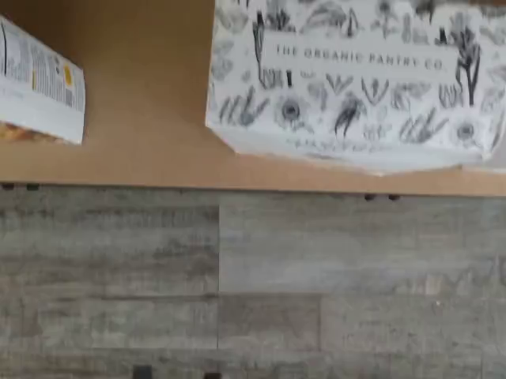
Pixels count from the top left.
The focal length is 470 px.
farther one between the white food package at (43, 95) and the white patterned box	The white food package
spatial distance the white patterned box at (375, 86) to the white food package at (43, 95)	21.7 cm
